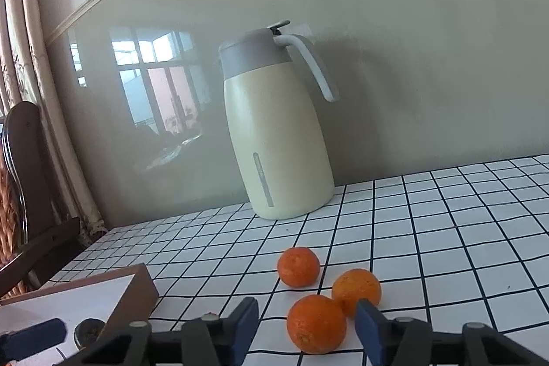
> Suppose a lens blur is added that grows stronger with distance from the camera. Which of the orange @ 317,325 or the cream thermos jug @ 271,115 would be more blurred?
The cream thermos jug
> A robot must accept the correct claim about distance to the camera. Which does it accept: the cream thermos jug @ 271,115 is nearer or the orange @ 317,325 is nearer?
The orange is nearer
